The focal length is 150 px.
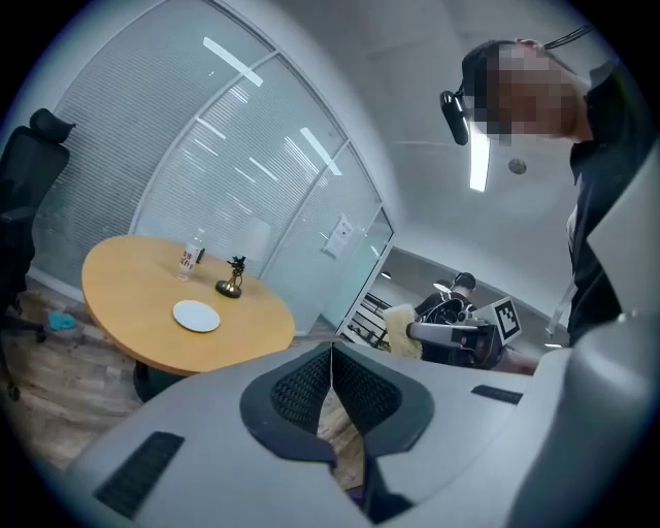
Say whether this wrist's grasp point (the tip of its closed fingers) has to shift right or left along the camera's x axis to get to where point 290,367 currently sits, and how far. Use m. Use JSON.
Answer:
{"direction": "left", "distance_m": 0.029}

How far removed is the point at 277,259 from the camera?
1.461 metres

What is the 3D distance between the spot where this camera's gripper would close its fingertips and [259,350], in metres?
0.475

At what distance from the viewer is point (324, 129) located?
3.997 ft

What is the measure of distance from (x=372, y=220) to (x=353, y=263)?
722 mm

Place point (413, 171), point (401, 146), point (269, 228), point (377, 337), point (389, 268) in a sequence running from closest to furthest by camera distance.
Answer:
point (269, 228) < point (401, 146) < point (413, 171) < point (377, 337) < point (389, 268)

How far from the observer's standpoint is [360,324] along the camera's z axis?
3040mm

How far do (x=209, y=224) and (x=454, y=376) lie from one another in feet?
4.410

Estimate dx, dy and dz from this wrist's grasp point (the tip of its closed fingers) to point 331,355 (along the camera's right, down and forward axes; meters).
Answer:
(-0.007, 0.012, -0.007)

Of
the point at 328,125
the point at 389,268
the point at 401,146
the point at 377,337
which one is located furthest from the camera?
the point at 389,268

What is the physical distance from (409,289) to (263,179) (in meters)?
3.725

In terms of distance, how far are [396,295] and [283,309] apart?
341.7 centimetres

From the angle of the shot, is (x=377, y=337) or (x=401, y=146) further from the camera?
(x=377, y=337)

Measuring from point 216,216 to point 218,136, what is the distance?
572mm

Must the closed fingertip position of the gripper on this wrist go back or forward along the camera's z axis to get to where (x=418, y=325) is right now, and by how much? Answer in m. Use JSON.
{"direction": "forward", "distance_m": 0.085}

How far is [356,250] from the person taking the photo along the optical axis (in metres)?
2.228

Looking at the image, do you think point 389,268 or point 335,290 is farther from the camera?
point 389,268

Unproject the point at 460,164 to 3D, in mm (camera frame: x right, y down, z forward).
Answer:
(1714, -1320, 1466)

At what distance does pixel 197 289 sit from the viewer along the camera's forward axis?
538 mm

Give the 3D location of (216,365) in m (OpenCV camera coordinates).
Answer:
(-0.283, 0.252, 0.297)

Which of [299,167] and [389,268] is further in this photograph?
[389,268]

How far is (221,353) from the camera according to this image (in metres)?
0.344

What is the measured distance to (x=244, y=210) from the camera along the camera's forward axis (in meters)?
1.100

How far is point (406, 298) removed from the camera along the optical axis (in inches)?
137.94

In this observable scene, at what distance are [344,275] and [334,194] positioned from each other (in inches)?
45.85

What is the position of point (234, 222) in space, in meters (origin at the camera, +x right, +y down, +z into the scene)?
(-0.735, -0.333, 1.076)

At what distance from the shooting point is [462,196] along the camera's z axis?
185.7 cm
